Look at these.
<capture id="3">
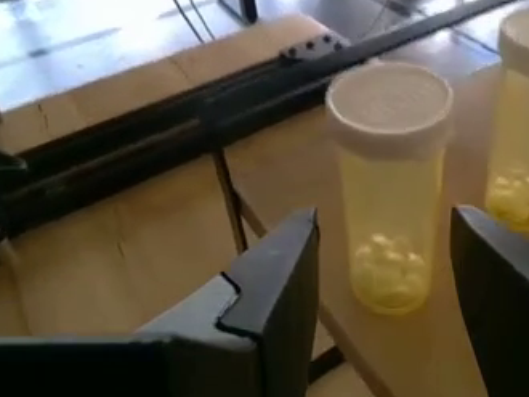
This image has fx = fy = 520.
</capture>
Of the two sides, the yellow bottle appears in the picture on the right.
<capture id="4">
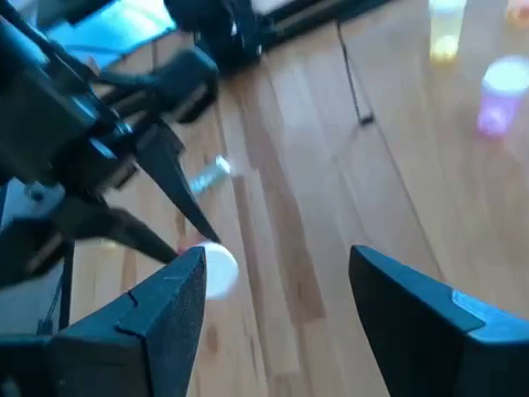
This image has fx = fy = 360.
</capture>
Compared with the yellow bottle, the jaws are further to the left in the image.
